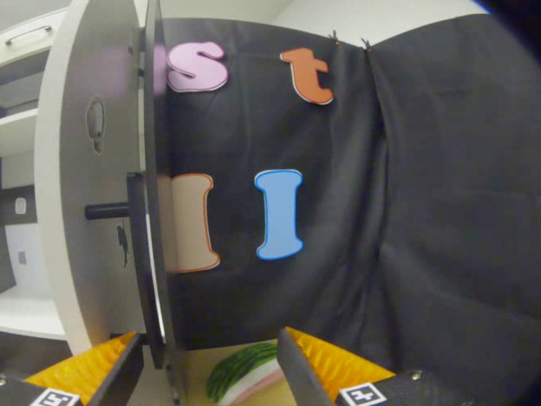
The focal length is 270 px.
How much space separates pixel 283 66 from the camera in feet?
2.513

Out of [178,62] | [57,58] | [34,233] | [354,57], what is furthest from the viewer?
[354,57]

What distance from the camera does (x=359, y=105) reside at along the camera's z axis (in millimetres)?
837

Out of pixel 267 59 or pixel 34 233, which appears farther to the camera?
pixel 267 59

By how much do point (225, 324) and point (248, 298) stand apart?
0.129 metres

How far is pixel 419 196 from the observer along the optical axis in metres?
0.755

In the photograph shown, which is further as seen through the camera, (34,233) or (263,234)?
(263,234)

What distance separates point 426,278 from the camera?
2.356 feet

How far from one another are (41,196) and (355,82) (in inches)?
39.61

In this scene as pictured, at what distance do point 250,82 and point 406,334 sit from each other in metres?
1.097

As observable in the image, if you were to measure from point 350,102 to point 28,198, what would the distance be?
3.477 feet

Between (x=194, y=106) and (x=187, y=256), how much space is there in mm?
505

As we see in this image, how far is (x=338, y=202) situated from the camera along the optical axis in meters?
0.822

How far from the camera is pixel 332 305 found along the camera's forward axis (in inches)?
33.33

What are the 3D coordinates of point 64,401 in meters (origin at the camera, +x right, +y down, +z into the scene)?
(-0.063, 0.075, 0.039)

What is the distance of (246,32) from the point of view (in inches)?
28.72

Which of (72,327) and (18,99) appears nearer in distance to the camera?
(72,327)

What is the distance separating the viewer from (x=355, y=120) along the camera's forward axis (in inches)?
32.97

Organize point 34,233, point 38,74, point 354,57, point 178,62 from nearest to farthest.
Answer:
1. point 38,74
2. point 34,233
3. point 178,62
4. point 354,57

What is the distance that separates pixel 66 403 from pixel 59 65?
0.175 metres

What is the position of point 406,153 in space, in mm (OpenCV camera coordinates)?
(470, -196, 783)

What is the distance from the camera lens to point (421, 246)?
29.28 inches

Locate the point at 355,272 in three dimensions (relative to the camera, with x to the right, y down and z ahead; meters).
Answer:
(0.314, 0.266, 0.859)
